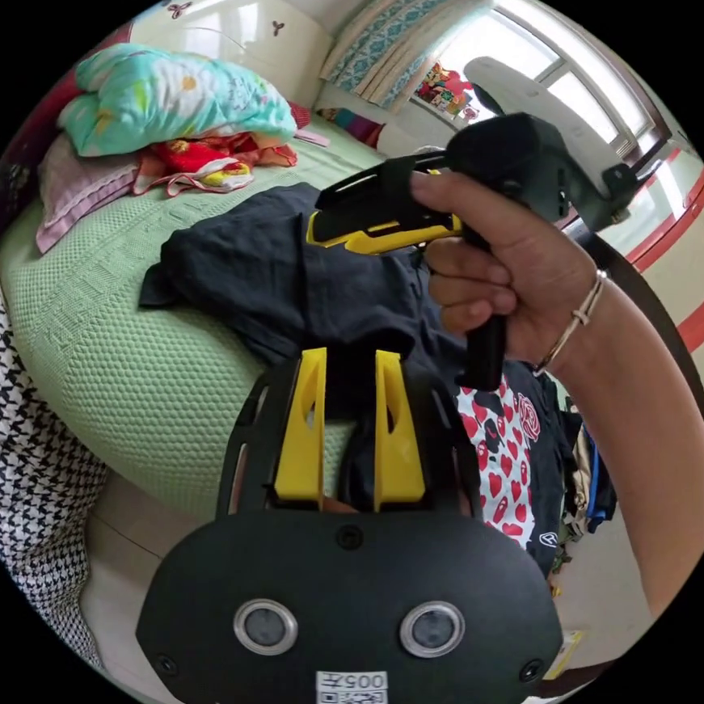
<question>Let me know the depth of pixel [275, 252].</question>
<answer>Somewhere near 26.6 cm.</answer>
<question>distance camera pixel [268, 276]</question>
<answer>25.5 cm from the camera.</answer>
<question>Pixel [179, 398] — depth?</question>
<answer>About 17.5 cm.</answer>
